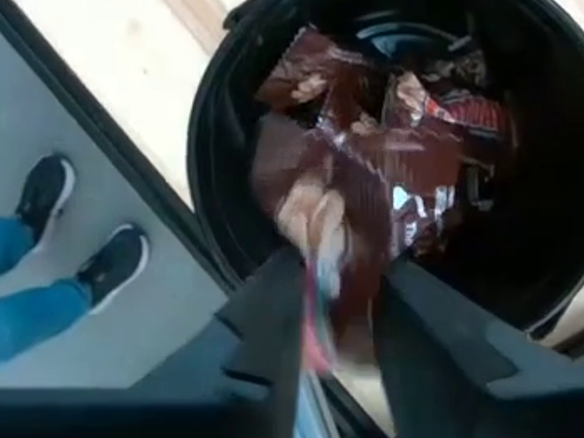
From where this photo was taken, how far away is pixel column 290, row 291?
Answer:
3.4 inches
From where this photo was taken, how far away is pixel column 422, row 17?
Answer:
9.5 inches
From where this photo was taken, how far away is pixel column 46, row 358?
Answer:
58.8 inches
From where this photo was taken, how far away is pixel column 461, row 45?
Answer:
10.0 inches
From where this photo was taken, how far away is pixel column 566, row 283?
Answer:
7.3 inches
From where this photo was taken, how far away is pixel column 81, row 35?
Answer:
12.4 inches
